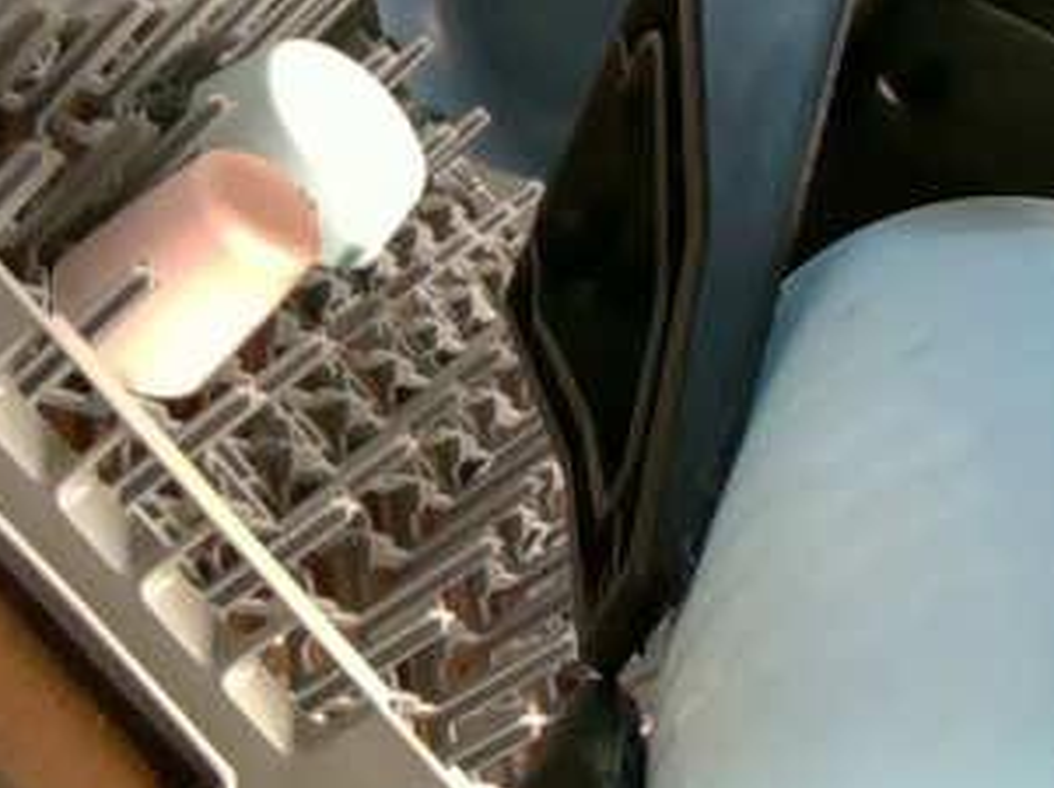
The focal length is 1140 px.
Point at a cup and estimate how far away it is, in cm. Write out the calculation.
Pixel: (218, 229)
Opposite edges: (131, 205), (255, 329)
Apparent size = √((255 − 131)² + (329 − 205)²) = 175 px
Physical size ≈ 6.4 cm
Distance = focal length × physical size / apparent size = 1140 × 6.4 / 175 = 41.7 cm
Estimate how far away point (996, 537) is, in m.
0.065
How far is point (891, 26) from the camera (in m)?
0.140
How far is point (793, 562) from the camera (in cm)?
7.8
